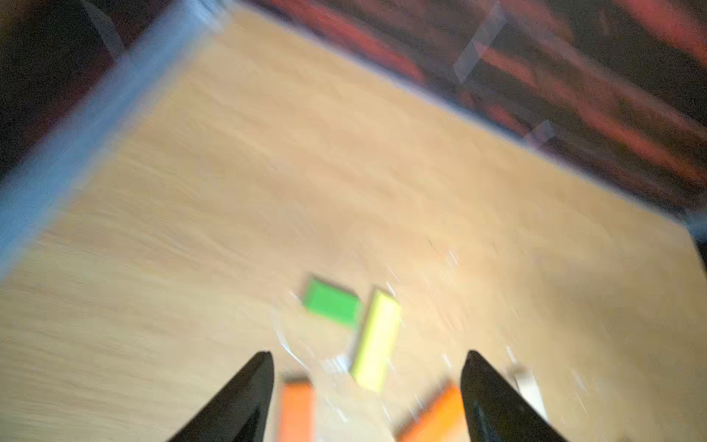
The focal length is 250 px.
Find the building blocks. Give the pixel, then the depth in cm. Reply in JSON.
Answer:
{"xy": [376, 341], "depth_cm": 28.0}

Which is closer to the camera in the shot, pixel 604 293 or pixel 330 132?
pixel 330 132

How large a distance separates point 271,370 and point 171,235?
9.41 inches

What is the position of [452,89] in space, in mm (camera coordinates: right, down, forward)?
(170, -235, 465)

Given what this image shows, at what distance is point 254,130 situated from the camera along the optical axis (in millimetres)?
336

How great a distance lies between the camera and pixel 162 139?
0.964ft

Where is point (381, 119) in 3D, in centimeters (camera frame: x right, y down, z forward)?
(3.4, -16.5, 42.2)

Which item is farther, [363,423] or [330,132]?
[330,132]

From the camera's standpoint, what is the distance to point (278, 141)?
34.2cm

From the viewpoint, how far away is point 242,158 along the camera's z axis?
0.32 m

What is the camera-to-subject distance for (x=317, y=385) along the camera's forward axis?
0.26 meters

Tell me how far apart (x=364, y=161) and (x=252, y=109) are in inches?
6.78

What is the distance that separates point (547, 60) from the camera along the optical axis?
0.40 metres

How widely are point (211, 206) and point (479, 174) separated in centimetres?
42.5

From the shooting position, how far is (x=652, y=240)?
556mm

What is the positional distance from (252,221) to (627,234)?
74.2cm

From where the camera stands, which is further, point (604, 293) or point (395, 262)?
point (604, 293)

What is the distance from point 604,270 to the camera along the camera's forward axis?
464 millimetres
